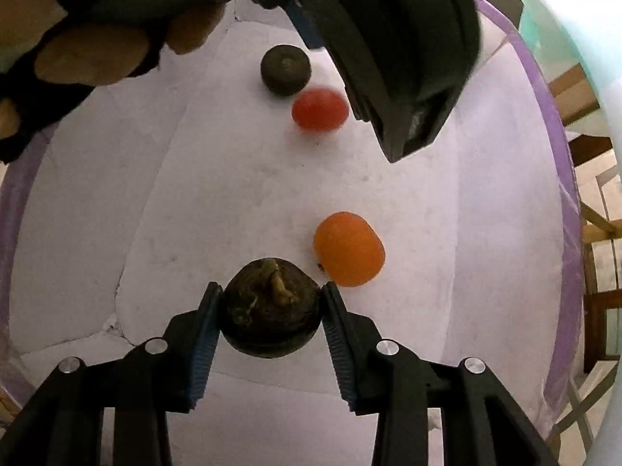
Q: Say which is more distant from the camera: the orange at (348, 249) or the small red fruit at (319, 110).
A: the small red fruit
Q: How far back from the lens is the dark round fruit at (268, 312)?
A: 0.102 metres
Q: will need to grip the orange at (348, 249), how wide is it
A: 0.039 metres
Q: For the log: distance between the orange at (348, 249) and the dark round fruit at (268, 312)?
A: 0.084 metres
